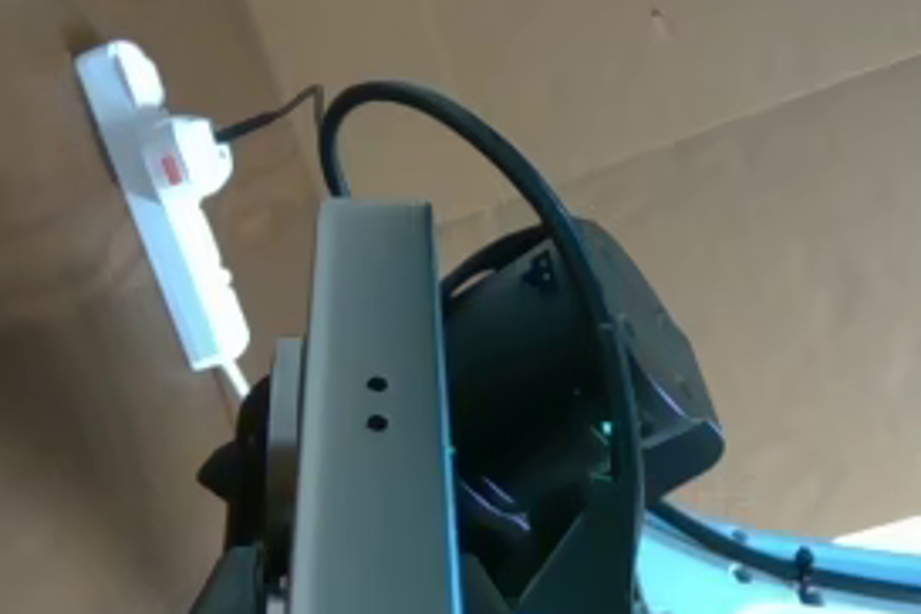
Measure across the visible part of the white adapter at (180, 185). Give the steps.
Actual span ~ 21.0 cm
Edge pixels: (123, 40), (245, 348)
Apparent span = sqrt((245 - 123)**2 + (348 - 40)**2) = 331 px
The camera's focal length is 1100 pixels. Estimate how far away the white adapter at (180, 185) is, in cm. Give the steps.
Depth = focal length * actual span / apparent span = 1100 * 21.0 / 331 = 69.8 cm
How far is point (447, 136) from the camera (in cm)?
104.4
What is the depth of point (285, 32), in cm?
107.9
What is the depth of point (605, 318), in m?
0.248
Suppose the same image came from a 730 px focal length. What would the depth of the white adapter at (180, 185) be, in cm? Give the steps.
Depth = focal length * actual span / apparent span = 730 * 21.0 / 331 = 46.3 cm
